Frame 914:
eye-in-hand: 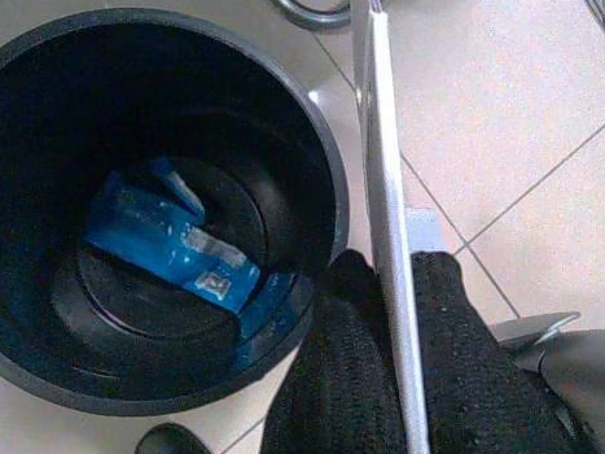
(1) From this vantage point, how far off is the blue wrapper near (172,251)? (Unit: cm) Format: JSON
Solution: {"result_cm": 56.6}
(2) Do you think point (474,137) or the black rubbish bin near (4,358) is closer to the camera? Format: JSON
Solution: {"result": "black rubbish bin near (4,358)"}
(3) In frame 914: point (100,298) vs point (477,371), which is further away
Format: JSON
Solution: {"result": "point (100,298)"}
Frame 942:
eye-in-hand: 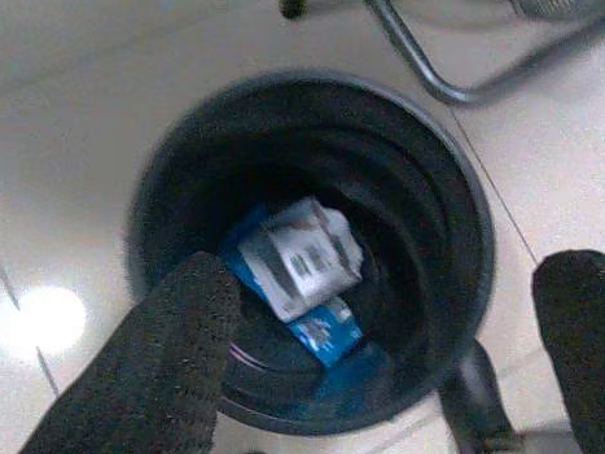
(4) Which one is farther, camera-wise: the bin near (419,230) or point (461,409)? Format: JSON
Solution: {"result": "point (461,409)"}
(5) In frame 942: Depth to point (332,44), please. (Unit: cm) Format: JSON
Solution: {"result_cm": 64.5}
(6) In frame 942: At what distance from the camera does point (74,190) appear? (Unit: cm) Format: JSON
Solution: {"result_cm": 60.7}
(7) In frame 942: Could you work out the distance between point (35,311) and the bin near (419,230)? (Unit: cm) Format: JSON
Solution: {"result_cm": 41.7}
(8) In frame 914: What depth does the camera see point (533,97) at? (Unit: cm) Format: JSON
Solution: {"result_cm": 71.2}
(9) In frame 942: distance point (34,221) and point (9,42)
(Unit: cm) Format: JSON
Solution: {"result_cm": 21.3}
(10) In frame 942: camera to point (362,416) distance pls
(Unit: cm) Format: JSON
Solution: {"result_cm": 35.1}
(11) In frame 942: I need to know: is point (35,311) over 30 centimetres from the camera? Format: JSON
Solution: {"result": true}
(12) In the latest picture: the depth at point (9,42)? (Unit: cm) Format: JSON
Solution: {"result_cm": 63.2}
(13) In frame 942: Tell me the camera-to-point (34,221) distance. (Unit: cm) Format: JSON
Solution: {"result_cm": 59.9}
